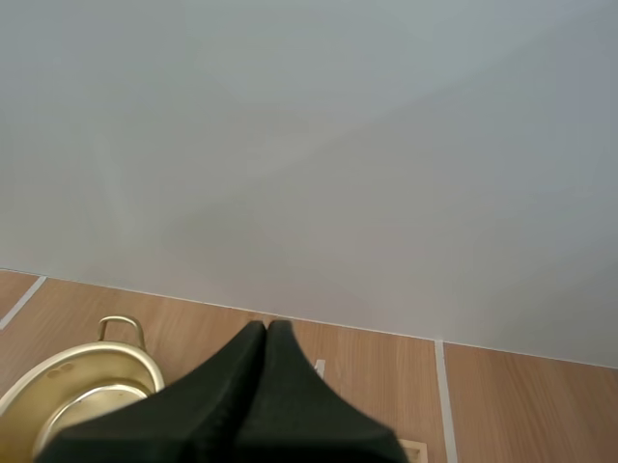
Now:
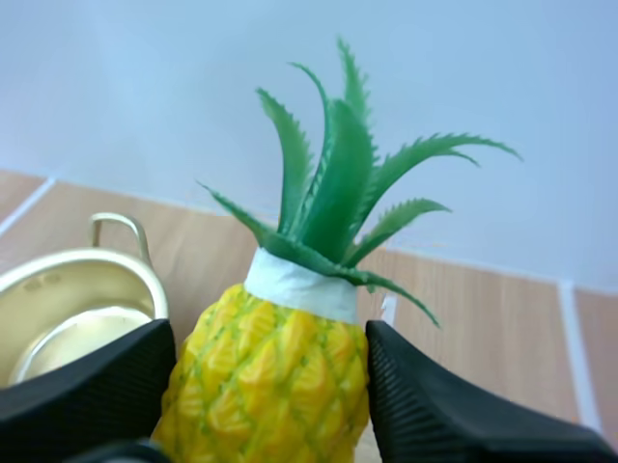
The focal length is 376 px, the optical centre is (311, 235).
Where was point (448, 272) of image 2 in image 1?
[361, 336]
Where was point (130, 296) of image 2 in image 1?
[130, 375]
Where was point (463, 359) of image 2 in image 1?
[370, 400]
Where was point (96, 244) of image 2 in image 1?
[102, 338]
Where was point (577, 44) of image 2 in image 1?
[405, 218]
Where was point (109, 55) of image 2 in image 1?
[115, 202]
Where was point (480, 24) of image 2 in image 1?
[354, 206]
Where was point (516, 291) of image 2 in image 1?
[406, 348]
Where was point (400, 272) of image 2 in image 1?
[327, 339]
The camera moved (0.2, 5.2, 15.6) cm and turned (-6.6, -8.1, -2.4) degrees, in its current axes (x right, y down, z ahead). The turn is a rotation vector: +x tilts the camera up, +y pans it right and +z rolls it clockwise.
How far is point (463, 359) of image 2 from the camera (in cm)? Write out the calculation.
Match in image 1: (370, 400)
Lens distortion: small
With the camera's turn undone = (370, 400) rotated by (6.6, 8.1, 2.4) degrees = (416, 358)
Disparity in x = 416 - 463 = -47 px
Pixels from centre = 416 - 311 = 105 px
Depth = (focal length * move right - pixels from centre * move ahead) / disparity = (376 * 0.2 - 105 * 15.6) / (-47) = (75.2 - 1638) / (-47) = -1562.8 / (-47) = 33.3 cm
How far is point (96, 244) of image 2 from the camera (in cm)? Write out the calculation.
Match in image 1: (102, 338)
Lens distortion: small
With the camera's turn undone = (102, 338) rotated by (6.6, 8.1, 2.4) degrees = (168, 281)
Disparity in x = 168 - 96 = 72 px
Pixels from centre = 168 - 311 = -143 px
Depth = (focal length * move right - pixels from centre * move ahead) / disparity = (376 * 0.2 - (-143) * 15.6) / 72 = (75.2 - (-2230.8)) / 72 = 2306 / 72 = 32.0 cm
